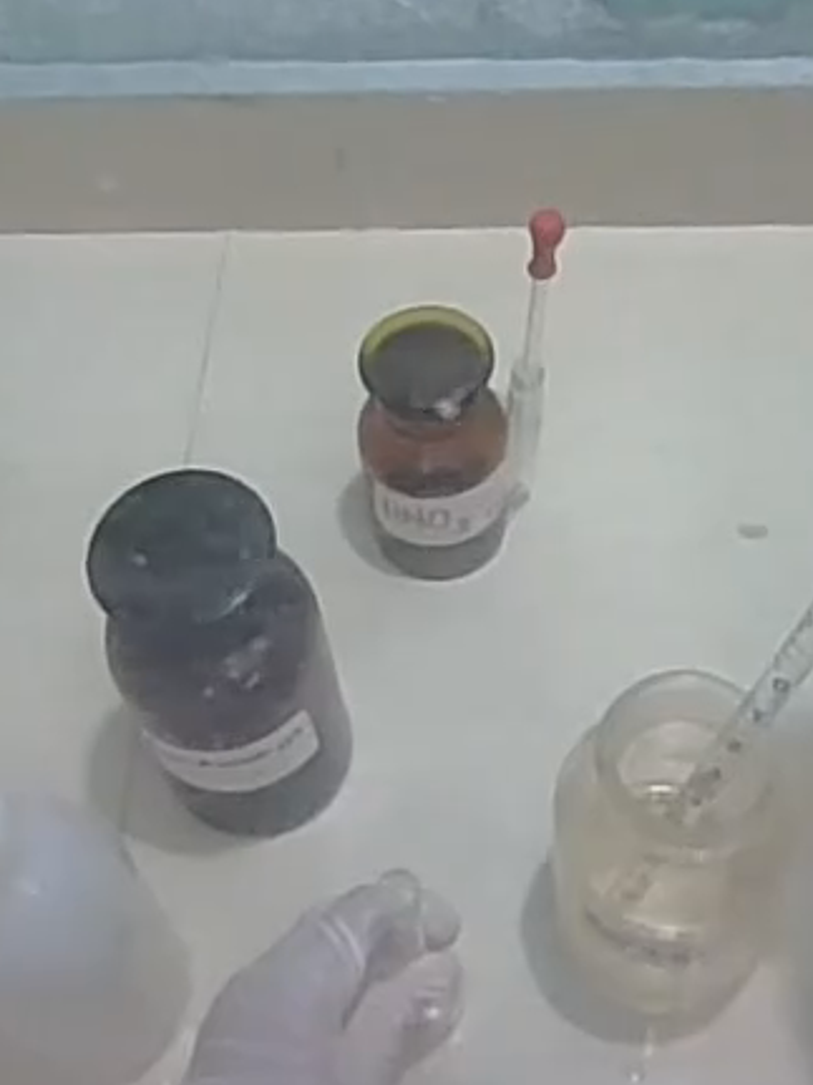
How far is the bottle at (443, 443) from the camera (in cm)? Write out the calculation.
Endpoints: (424, 306), (443, 581)
True span: about 12.6 cm
Span in the image = sqrt((443 - 424)^2 + (581 - 306)^2) = 276 px
Focal length: about 1430 px
Depth = focal length * true span / span in the image = 1430 * 12.6 / 276 = 65.3 cm
